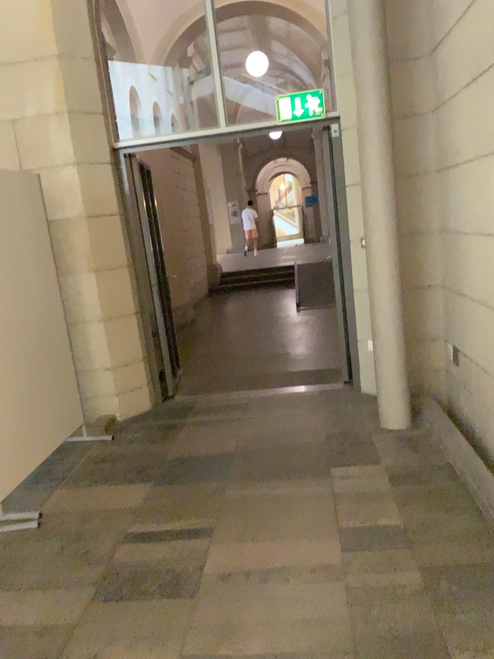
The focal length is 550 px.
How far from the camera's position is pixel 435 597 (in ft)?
6.77

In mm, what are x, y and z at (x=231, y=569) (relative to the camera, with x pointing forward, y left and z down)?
(2365, 71, 1038)

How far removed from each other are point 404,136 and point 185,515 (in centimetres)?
299

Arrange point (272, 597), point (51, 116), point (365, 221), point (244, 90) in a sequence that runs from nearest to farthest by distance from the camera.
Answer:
point (272, 597) → point (365, 221) → point (51, 116) → point (244, 90)

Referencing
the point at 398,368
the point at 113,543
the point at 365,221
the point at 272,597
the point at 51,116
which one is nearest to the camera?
the point at 272,597

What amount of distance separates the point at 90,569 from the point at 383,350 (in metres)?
2.21

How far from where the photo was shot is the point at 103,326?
434 centimetres

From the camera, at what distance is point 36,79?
13.2ft

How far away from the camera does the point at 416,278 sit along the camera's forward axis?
402cm

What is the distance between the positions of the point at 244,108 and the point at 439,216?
5.80 feet

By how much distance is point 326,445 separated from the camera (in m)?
3.53

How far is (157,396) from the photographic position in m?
4.82

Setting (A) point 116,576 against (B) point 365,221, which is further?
(B) point 365,221

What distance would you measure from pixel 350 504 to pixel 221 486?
750mm

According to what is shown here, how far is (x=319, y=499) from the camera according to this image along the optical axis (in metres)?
2.86

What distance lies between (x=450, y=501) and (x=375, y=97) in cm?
233

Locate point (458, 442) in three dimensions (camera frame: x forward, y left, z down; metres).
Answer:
(3.16, -1.21, 0.66)

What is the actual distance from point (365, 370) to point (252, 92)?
239cm

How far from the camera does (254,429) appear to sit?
12.9ft

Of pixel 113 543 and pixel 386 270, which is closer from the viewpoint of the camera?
pixel 113 543

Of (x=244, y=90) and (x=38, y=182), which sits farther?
(x=244, y=90)

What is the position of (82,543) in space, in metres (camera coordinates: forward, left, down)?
(2.70, 0.81, 1.06)

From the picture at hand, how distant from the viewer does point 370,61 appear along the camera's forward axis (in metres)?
3.33
